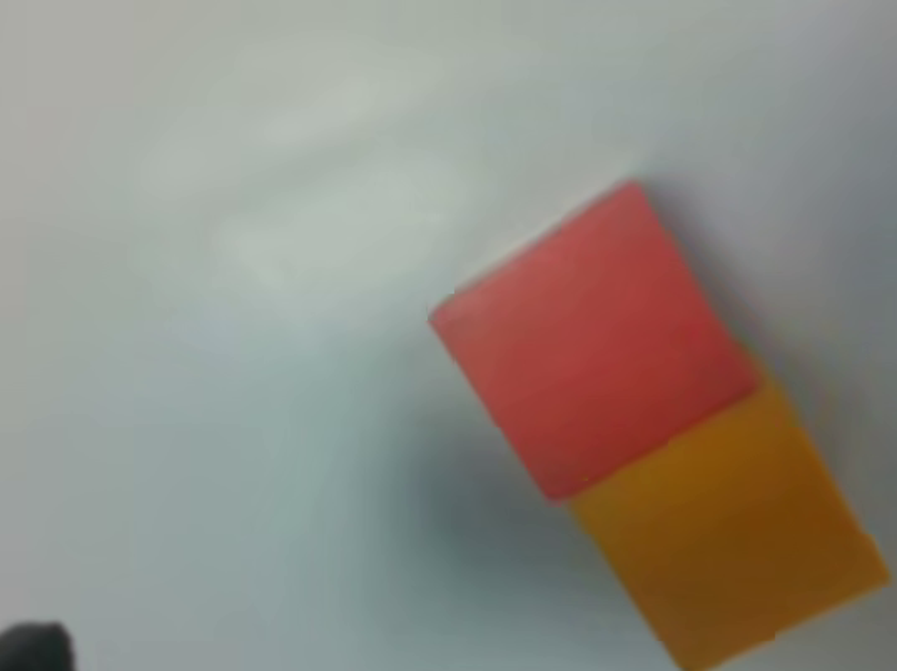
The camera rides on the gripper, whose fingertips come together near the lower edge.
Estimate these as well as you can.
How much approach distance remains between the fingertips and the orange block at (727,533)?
approx. 4.9 centimetres
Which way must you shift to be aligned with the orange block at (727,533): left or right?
right
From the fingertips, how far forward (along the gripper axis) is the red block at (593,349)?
approx. 5.6 centimetres
